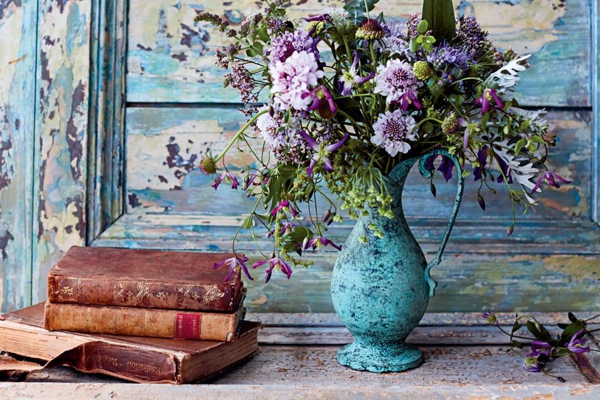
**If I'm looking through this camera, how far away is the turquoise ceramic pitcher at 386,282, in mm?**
Estimated at 668 mm.

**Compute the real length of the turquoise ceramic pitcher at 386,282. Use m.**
Maybe 0.239 m.

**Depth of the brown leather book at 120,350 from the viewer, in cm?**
About 65.3 cm from the camera.

